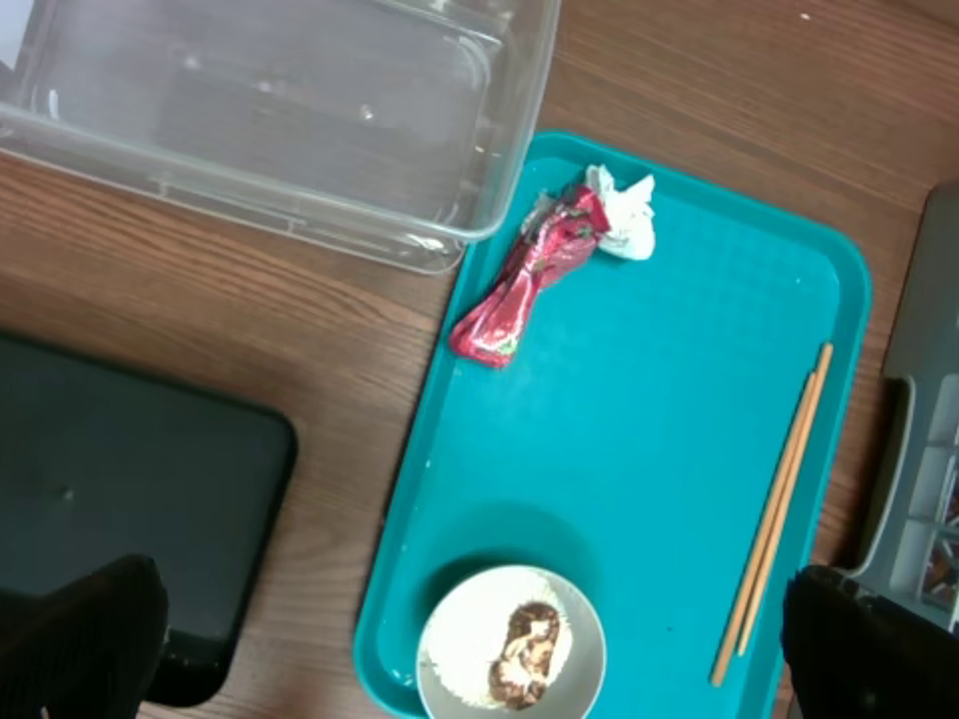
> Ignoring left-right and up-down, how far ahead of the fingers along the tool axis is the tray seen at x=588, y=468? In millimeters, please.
Around 313 millimeters.
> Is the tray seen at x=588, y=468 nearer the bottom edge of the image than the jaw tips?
No.
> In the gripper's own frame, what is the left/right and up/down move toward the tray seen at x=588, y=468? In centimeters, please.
Right: 8.0 centimeters, down: 20.0 centimeters.
